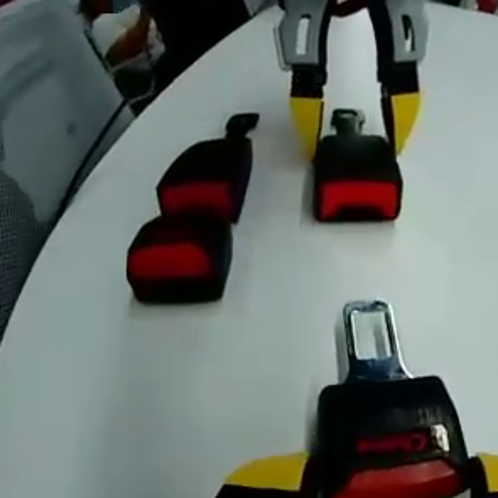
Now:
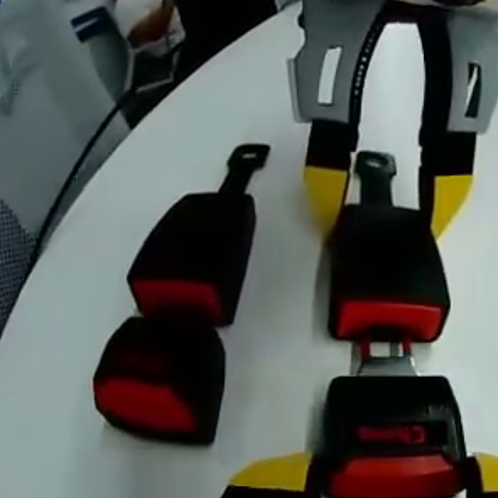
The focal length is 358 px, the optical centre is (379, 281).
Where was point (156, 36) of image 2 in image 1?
[134, 52]
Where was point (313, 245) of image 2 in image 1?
[299, 176]
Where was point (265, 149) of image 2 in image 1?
[255, 116]
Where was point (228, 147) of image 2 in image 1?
[225, 117]
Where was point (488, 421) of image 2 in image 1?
[450, 276]
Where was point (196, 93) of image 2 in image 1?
[190, 84]
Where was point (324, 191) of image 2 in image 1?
[306, 116]
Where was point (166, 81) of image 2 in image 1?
[147, 94]
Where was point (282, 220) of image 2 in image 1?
[274, 158]
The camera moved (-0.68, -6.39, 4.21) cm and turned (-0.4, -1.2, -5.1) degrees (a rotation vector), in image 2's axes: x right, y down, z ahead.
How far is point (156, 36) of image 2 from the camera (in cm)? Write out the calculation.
Match in image 1: (134, 52)
Lens distortion: too large to triangulate
Estimated depth ≈ 104.4 cm
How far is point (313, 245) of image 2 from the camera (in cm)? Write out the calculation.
Match in image 1: (299, 176)
Lens distortion: too large to triangulate
Estimated depth ≈ 19.9 cm
